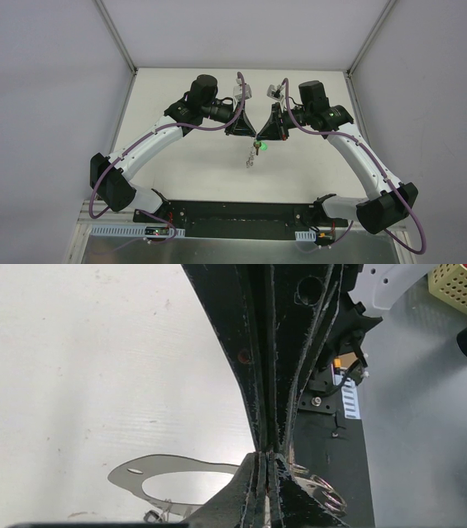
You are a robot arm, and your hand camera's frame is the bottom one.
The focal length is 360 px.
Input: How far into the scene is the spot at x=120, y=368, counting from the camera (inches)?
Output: 18.0
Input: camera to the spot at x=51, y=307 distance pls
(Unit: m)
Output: 0.464
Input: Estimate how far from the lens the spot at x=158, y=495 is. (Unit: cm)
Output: 40.4
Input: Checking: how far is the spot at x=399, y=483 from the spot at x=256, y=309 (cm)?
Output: 48.8
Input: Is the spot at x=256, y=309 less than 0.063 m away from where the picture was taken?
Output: Nope
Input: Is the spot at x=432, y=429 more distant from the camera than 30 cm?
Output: Yep
